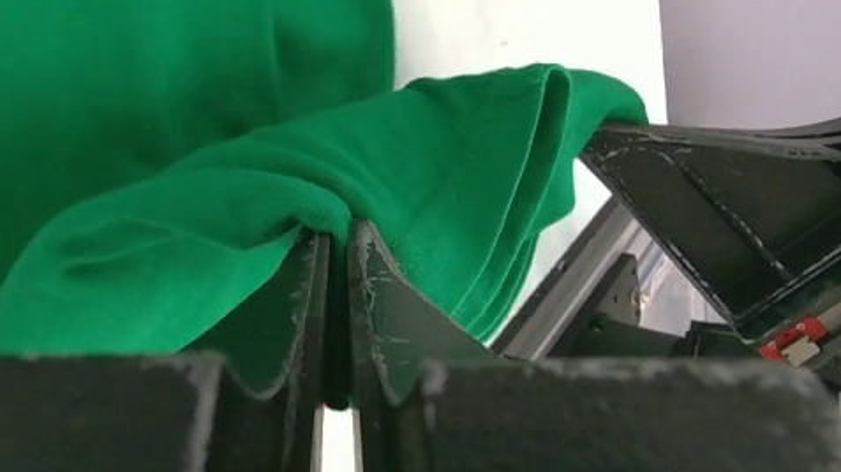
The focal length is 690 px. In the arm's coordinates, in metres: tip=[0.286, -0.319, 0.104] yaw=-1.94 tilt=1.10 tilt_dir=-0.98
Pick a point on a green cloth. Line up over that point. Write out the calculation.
Green cloth: pixel (304, 199)
Where the gripper would land: (117, 200)
Offset right in the picture ≈ -0.010 m (measured in the arm's xy plane; from this camera angle, the point appears right of the landing spot)
Offset up in the picture ≈ 0.009 m
Picture right, in the arm's axes = (cos(yaw), sin(yaw)) = (cos(-1.94), sin(-1.94)) = (-0.361, -0.933)
Picture up, in the arm's axes = (-sin(yaw), cos(yaw)) = (0.933, -0.361)
Move = offset right · picture right + offset up · picture up = -0.010 · (-0.361, -0.933) + 0.009 · (0.933, -0.361) = (0.012, 0.006) m
Target = tip + move = (0.286, -0.319) + (0.012, 0.006) = (0.298, -0.313) m
Length of the move = √(0.012² + 0.006²) = 0.013 m
Lined up already (within 0.02 m)? 0.013 < 0.02, so yes
